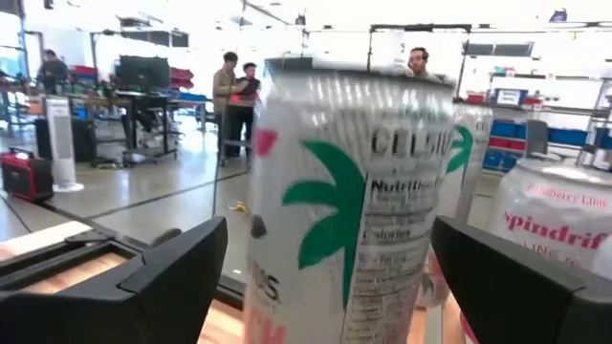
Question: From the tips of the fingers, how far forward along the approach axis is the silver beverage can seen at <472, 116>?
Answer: Estimated 10.7 centimeters.

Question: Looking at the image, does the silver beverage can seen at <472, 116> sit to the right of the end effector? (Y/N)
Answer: Y

